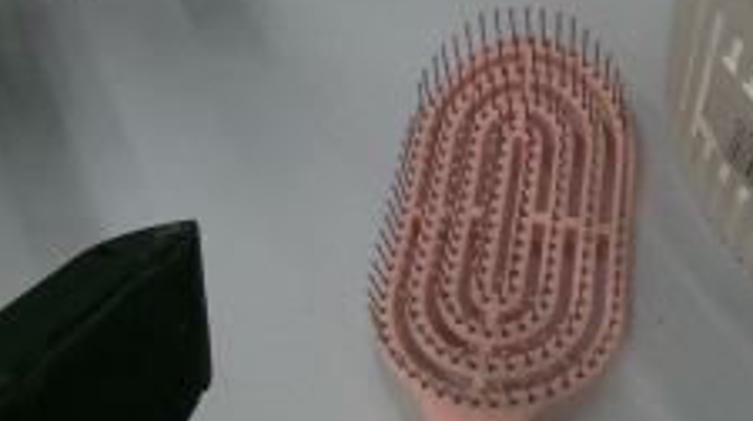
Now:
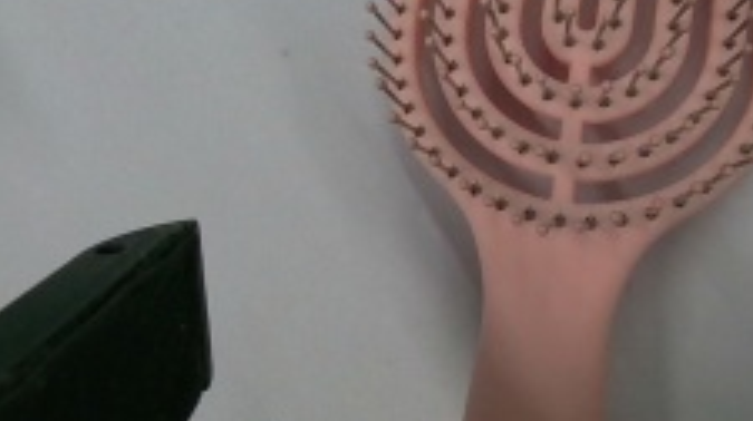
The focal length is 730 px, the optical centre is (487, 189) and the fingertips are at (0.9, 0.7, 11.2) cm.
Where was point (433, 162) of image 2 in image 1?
[400, 368]
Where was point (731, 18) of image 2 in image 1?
[583, 286]
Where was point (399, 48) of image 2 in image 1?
[384, 303]
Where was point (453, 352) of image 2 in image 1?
out of view
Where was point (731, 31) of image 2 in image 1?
[583, 294]
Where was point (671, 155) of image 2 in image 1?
[546, 364]
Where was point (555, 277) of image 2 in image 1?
out of view
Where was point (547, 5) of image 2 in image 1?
[473, 278]
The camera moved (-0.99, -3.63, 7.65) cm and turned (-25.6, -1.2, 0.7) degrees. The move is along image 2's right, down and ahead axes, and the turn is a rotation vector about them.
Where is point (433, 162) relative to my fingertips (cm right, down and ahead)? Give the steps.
Same point in image 1: (400, 368)
Lens distortion: small
Corrected for the turn = (400, 368) rotated by (25.6, 1.2, -0.7) degrees = (417, 37)
Disparity in y = 37 − 162 = -125 px
Pixels from centre = 37 − 189 = -152 px
Depth = (focal length × move down − pixels from centre × move ahead) ÷ disparity = (730 × (-3.63) − (-152) × 7.65) ÷ (-125) = (-2649.9 − (-1162.8)) ÷ (-125) = -1487.1 ÷ (-125) = 11.9 cm
Right of the camera = (x − centre x) × depth ÷ focal length = (433 − 487) × 11.9 ÷ 730 = -0.9 cm
Down from the camera = (y − centre y) × depth ÷ focal length = (162 − 189) × 11.9 ÷ 730 = -0.4 cm
Offset = (right, down, depth) − fingertips = (-0.9, -0.4, 11.9) − (0.9, 0.7, 11.2) = (-1.8, -1.1, 0.7) cm
Between the fingers? maybe
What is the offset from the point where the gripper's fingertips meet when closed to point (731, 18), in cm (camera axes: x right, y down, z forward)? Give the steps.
Same point in image 1: (583, 286)
Lens distortion: small
Corrected for the turn = (583, 286) rotated by (25.6, 1.2, -0.7) degrees = (602, -50)
Disparity in x = 602 − 731 = -129 px
Pixels from centre = 602 − 487 = 115 px
Depth = (focal length × move right − pixels from centre × move ahead) ÷ disparity = (730 × (-0.99) − 115 × 7.65) ÷ (-129) = (-722.7 − 879.75) ÷ (-129) = -1602.45 ÷ (-129) = 12.4 cm
Right of the camera = (x − centre x) × depth ÷ focal length = (731 − 487) × 12.4 ÷ 730 = 4.1 cm
Down from the camera = (y − centre y) × depth ÷ focal length = (18 − 189) × 12.4 ÷ 730 = -2.9 cm
Offset = (right, down, depth) − fingertips = (4.1, -2.9, 12.4) − (0.9, 0.7, 11.2) = (3.2, -3.6, 1.2) cm
Between the fingers? no
